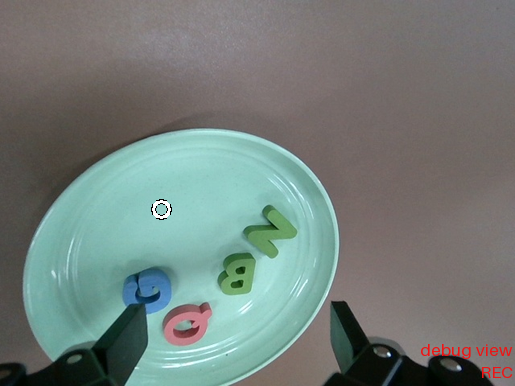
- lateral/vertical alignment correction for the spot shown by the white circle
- Left 5.2cm and up 4.5cm.
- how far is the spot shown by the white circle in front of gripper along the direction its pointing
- 4.2cm.
